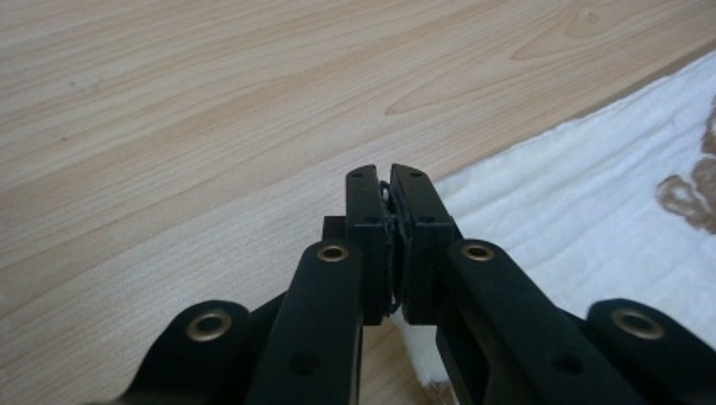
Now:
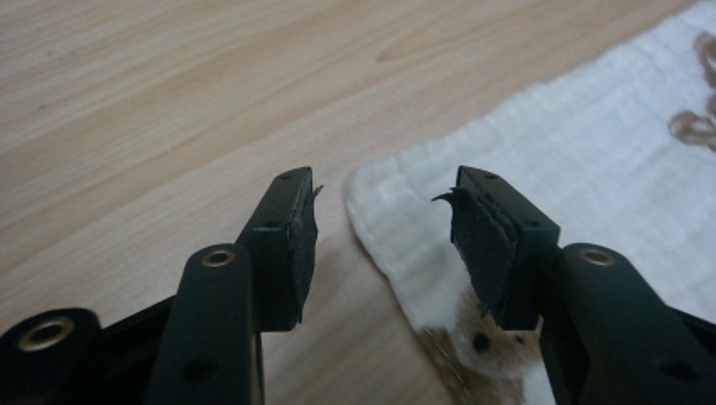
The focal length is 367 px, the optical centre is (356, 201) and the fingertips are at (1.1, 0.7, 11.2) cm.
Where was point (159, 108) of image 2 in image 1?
[178, 147]
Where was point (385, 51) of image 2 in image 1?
[394, 104]
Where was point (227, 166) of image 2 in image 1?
[244, 208]
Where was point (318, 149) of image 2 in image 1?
[329, 197]
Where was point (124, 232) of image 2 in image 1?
[144, 268]
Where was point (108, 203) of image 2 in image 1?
[129, 239]
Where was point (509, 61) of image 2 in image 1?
[506, 121]
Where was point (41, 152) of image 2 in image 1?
[63, 185]
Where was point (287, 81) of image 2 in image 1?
[301, 128]
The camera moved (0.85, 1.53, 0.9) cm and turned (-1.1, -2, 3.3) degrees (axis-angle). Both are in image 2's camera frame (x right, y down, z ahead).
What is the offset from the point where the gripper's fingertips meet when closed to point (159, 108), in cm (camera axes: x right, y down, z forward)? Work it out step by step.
Match in image 1: (178, 147)
Lens distortion: small
With the camera's turn undone = (178, 147) rotated by (1.1, 2, -3.3) degrees = (190, 151)
Shift in y = 151 - 108 = 43 px
Pixels from centre = 151 - 201 = -50 px
Depth = (focal length * move down - pixels from centre * move ahead) / shift = (367 * 1.53 - (-50) * 0.9) / 43 = (561.51 - (-45)) / 43 = 606.51 / 43 = 14.1 cm
Right of the camera = (x - centre x) * depth / focal length = (159 - 356) * 14.1 / 367 = -7.6 cm
Down from the camera = (y - centre y) * depth / focal length = (108 - 201) * 14.1 / 367 = -3.6 cm
Offset = (right, down, depth) - fingertips = (-7.6, -3.6, 14.1) - (1.1, 0.7, 11.2) = (-8.7, -4.3, 2.9) cm
Is that point where the fingertips would close? no
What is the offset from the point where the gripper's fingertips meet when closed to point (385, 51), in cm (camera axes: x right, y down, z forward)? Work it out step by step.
Match in image 1: (394, 104)
Lens distortion: small
With the camera's turn undone = (394, 104) rotated by (1.1, 2, -3.3) degrees = (401, 94)
Shift in y = 94 - 51 = 43 px
Pixels from centre = 94 - 201 = -107 px
Depth = (focal length * move down - pixels from centre * move ahead) / shift = (367 * 1.53 - (-107) * 0.9) / 43 = (561.51 - (-96.3)) / 43 = 657.81 / 43 = 15.3 cm
Right of the camera = (x - centre x) * depth / focal length = (385 - 356) * 15.3 / 367 = 1.2 cm
Down from the camera = (y - centre y) * depth / focal length = (51 - 201) * 15.3 / 367 = -6.3 cm
Offset = (right, down, depth) - fingertips = (1.2, -6.3, 15.3) - (1.1, 0.7, 11.2) = (0.1, -7.0, 4.1) cm
Is that point where the fingertips would close? no
